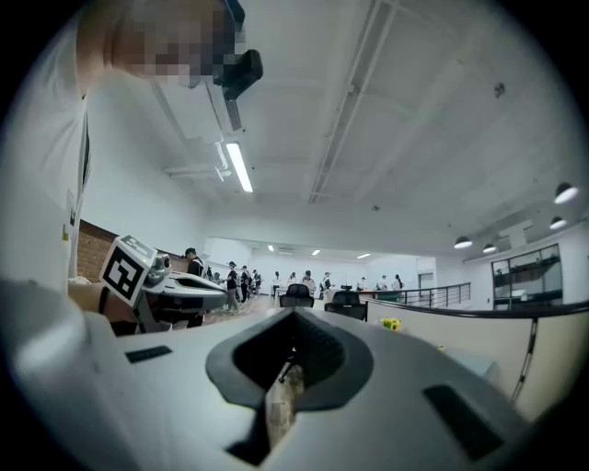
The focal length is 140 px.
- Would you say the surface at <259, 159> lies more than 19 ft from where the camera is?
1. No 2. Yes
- 1
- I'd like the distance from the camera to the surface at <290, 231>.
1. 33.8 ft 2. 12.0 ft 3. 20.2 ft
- 2
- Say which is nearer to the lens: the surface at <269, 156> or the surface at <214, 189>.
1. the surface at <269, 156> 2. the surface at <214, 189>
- 1
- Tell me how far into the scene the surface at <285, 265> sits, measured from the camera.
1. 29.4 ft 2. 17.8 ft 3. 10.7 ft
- 2
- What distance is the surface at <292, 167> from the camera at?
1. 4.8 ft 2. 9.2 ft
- 2
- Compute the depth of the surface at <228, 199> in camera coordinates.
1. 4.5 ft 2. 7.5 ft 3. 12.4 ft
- 3
